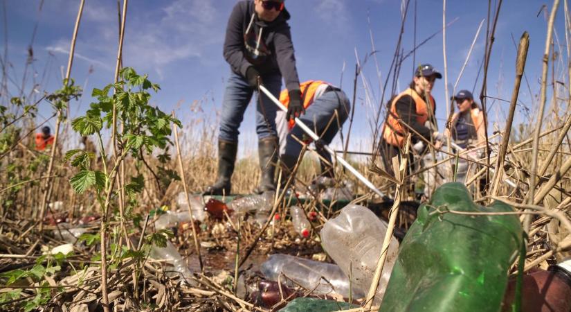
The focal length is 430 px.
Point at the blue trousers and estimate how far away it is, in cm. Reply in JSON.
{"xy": [241, 102], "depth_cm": 258.1}
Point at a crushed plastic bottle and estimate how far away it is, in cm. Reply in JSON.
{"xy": [308, 274], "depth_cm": 130.8}
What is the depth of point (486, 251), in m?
0.689
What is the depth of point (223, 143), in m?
2.605
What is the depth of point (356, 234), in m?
1.243
